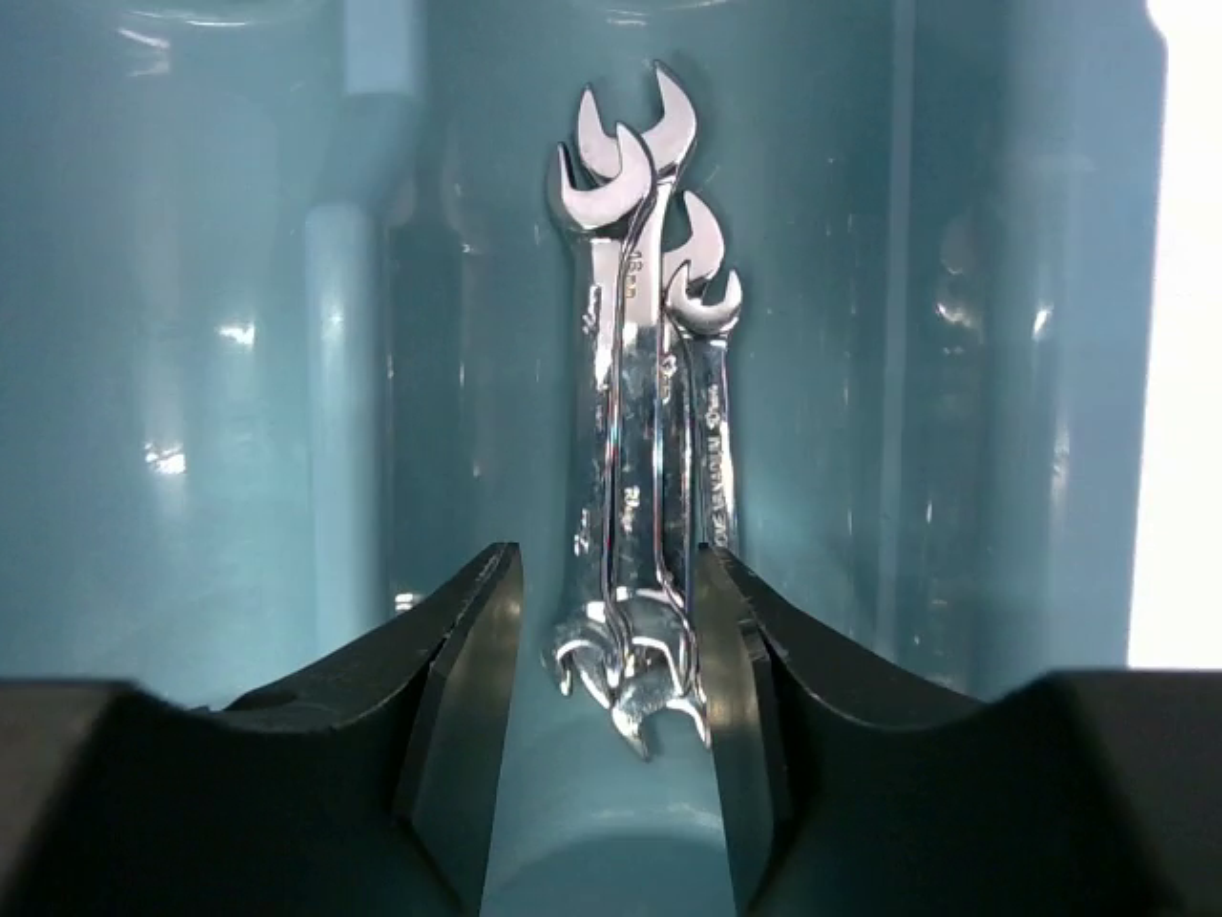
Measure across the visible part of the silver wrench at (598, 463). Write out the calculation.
True span: about 14.0 cm
Edge pixels: (597, 700), (601, 186)
Apparent span = sqrt((601 - 597)^2 + (700 - 186)^2) = 514 px
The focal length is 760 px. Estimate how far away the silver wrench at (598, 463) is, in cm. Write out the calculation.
Distance from the camera = focal length * true span / apparent span = 760 * 14.0 / 514 = 20.7 cm
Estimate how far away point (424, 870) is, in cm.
7.7
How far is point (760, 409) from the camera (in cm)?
20.3
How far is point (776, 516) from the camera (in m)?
0.202
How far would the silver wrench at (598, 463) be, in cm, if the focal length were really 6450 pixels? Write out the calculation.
Distance from the camera = focal length * true span / apparent span = 6450 * 14.0 / 514 = 175.7 cm
